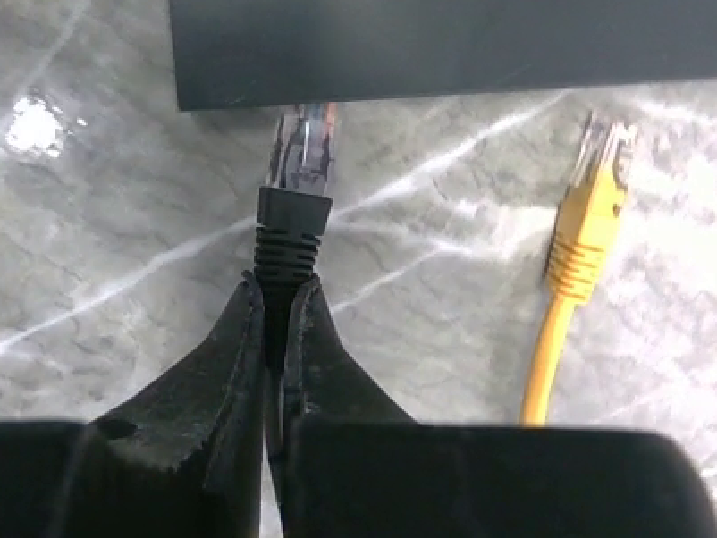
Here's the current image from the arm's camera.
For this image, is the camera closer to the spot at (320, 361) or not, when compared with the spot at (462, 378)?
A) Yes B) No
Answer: A)
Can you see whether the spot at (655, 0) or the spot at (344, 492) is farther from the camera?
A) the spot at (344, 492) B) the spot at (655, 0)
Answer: B)
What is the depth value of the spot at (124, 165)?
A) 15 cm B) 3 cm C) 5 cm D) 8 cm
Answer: A)
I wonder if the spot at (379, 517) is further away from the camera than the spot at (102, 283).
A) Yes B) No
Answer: B)
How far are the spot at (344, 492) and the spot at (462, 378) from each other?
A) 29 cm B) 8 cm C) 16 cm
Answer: C)
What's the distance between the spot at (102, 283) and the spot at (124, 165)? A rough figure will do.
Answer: 3 cm.
